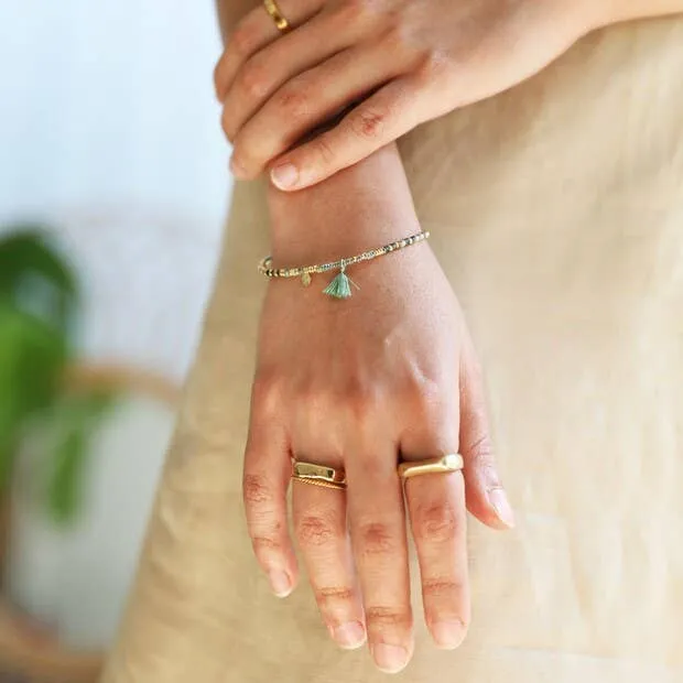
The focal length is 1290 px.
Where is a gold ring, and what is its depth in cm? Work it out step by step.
Pixel: (432, 466)
Edge pixels: (399, 472), (464, 461)
Size in pixels = sqrt((464 - 399)^2 + (472 - 461)^2) = 66 px
Physical size: about 2.1 cm
Depth = focal length * physical size / size in pixels = 1290 * 2.1 / 66 = 41.0 cm
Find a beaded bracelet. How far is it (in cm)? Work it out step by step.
Pixel: (342, 263)
Edge pixels: (267, 277), (427, 237)
Size in pixels = sqrt((427 - 267)^2 + (277 - 237)^2) = 165 px
Physical size: about 5.7 cm
Depth = focal length * physical size / size in pixels = 1290 * 5.7 / 165 = 44.6 cm
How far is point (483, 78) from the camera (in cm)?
45.2
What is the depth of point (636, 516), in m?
0.458
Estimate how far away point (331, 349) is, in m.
0.431
